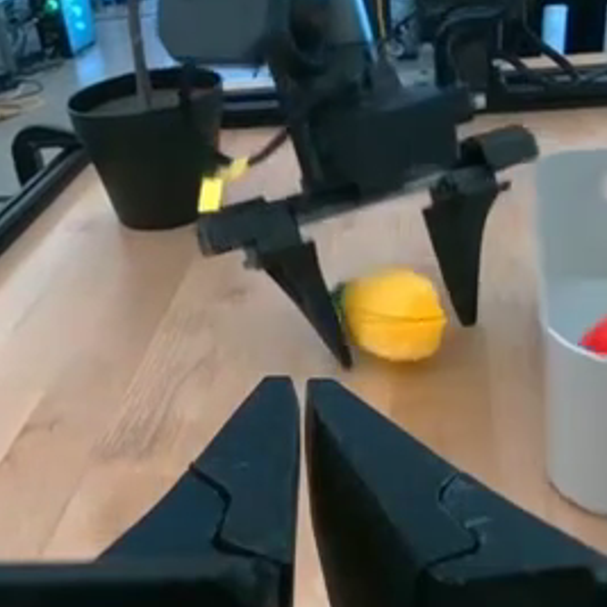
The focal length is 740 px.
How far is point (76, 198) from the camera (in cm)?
64.9
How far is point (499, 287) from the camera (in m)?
0.440
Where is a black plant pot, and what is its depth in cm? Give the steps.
Position in the image: (148, 144)
Endpoints: (94, 161), (217, 138)
Apparent size = sqrt((217 - 94)**2 + (161 - 138)**2) = 125 px
Physical size ~ 9.2 cm
Distance = focal length * physical size / apparent size = 740 * 9.2 / 125 = 54.5 cm
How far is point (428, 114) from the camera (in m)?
0.331
